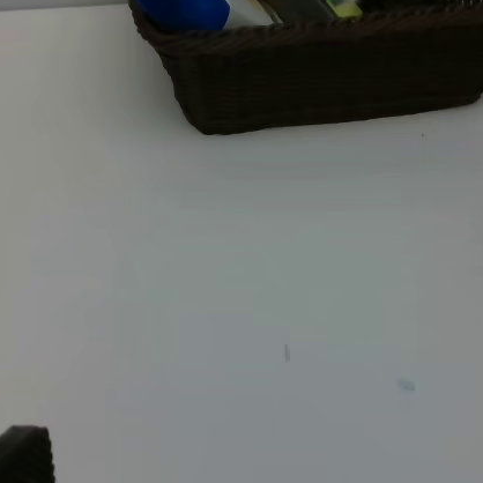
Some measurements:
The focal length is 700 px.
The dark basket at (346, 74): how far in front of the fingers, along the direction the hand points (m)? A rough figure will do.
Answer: 0.42
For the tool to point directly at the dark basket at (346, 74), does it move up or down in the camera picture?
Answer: up
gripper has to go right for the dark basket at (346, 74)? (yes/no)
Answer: Yes
